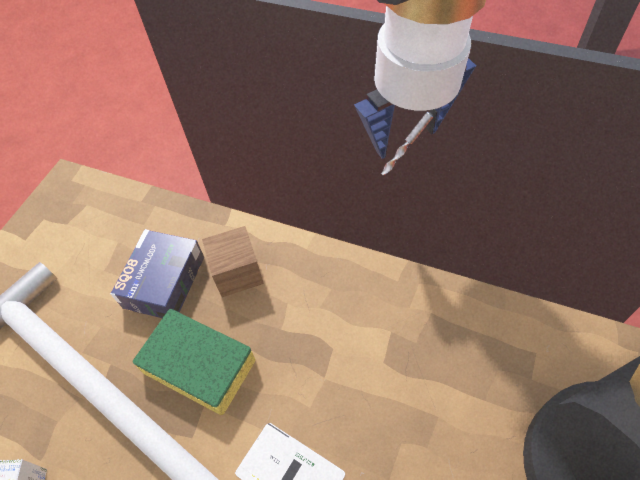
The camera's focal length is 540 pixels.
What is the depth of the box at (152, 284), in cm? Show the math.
Actual size: about 8.8 cm
Edges: (140, 312), (175, 236)
Size in pixels = sqrt((175 - 140)^2 + (312 - 236)^2) = 84 px
Depth = focal length * actual size / size in pixels = 540 * 8.8 / 84 = 56.6 cm
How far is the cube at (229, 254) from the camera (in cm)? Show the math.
Actual size: about 6.5 cm
Edges: (223, 233), (241, 290)
Size in pixels = sqrt((241 - 223)^2 + (290 - 233)^2) = 60 px
Depth = focal length * actual size / size in pixels = 540 * 6.5 / 60 = 58.5 cm
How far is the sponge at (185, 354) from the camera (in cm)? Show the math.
Actual size: about 10.2 cm
Edges: (150, 335), (240, 384)
Size in pixels = sqrt((240 - 150)^2 + (384 - 335)^2) = 102 px
Depth = focal length * actual size / size in pixels = 540 * 10.2 / 102 = 54.0 cm
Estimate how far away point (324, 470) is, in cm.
48.2
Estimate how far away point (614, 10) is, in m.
1.332
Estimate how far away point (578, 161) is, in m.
0.717
